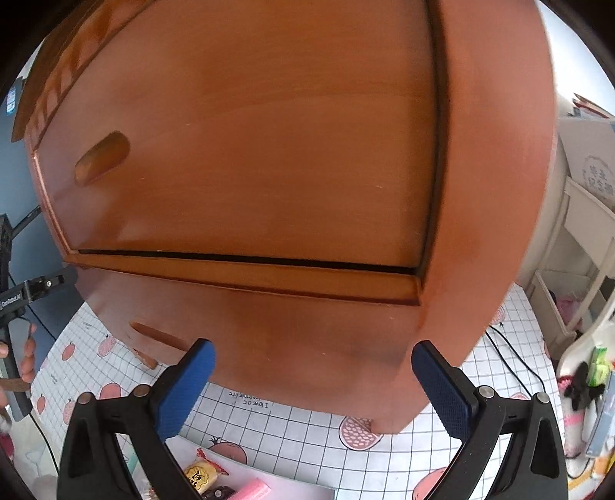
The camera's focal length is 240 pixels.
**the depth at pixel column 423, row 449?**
21.2 centimeters.

